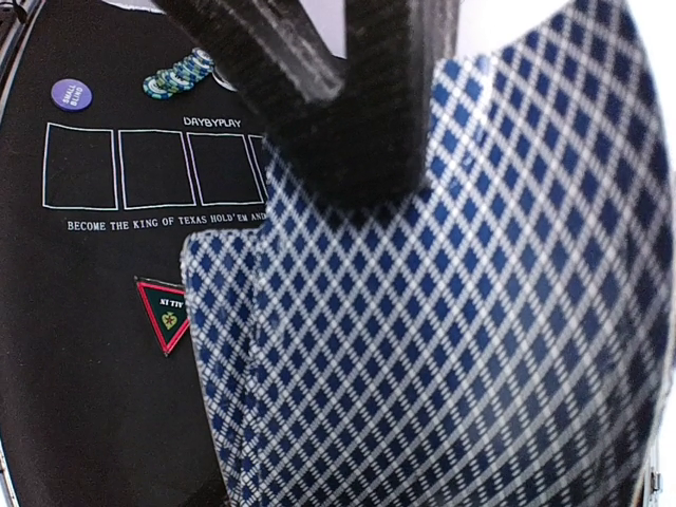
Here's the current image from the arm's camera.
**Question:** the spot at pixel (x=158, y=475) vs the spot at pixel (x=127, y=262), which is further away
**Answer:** the spot at pixel (x=127, y=262)

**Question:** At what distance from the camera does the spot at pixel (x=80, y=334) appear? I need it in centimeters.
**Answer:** roughly 21.1 centimetres

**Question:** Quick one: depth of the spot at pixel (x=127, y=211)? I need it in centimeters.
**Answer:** roughly 27.8 centimetres

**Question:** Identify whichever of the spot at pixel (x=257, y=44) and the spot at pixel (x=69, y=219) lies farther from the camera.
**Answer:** the spot at pixel (x=69, y=219)

